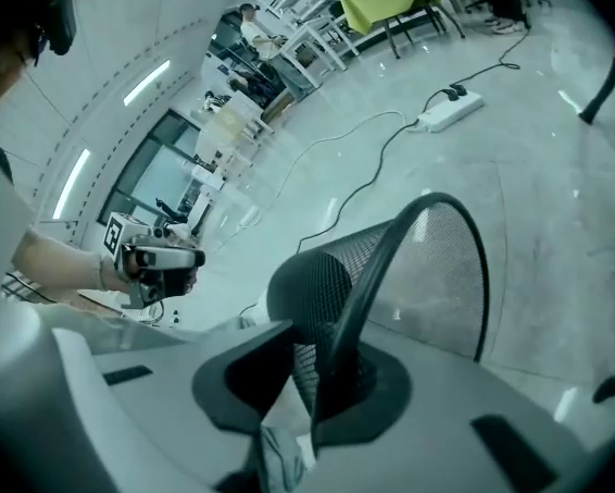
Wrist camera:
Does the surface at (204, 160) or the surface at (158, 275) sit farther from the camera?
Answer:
the surface at (204, 160)
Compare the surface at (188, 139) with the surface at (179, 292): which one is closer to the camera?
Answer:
the surface at (179, 292)
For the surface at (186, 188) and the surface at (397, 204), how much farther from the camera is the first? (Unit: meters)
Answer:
3.15 m
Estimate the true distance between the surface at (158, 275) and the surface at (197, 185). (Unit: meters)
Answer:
4.56 m
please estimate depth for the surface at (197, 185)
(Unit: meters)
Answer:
3.62 m
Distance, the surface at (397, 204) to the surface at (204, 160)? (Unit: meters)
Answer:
2.64 m
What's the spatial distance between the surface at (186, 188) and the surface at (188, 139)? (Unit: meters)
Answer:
1.33 m
